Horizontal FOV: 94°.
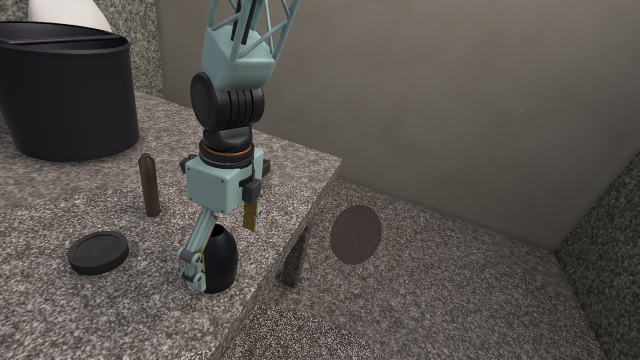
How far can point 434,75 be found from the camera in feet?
6.926

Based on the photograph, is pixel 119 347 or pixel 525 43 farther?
pixel 525 43

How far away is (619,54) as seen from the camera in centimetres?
174.4

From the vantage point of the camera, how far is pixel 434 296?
1.795 m

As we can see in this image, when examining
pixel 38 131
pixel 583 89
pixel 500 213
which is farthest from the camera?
pixel 500 213

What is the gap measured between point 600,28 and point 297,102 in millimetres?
2010

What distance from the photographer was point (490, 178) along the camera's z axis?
2307mm

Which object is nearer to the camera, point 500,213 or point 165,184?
point 165,184

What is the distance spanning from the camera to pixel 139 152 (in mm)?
1065

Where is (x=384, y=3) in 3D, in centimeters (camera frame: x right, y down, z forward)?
(43.8, -119.7, 201.3)

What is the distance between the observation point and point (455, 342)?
1563 mm

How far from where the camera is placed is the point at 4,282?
59.0cm

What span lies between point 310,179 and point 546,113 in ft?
6.026

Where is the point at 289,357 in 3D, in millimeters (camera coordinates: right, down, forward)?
(-138, 803, 1343)

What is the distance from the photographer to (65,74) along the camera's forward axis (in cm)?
80.7

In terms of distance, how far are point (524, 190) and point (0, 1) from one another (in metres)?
3.570

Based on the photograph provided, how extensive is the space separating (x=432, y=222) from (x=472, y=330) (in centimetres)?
93.8

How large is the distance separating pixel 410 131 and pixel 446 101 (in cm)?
33.4

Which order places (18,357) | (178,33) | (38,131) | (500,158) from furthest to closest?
(178,33) > (500,158) > (38,131) > (18,357)

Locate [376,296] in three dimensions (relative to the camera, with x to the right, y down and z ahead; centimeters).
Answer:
(32.6, 67.3, 171.5)

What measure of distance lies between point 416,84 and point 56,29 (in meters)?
1.992

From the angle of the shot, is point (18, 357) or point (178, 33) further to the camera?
point (178, 33)

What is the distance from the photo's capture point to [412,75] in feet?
7.079
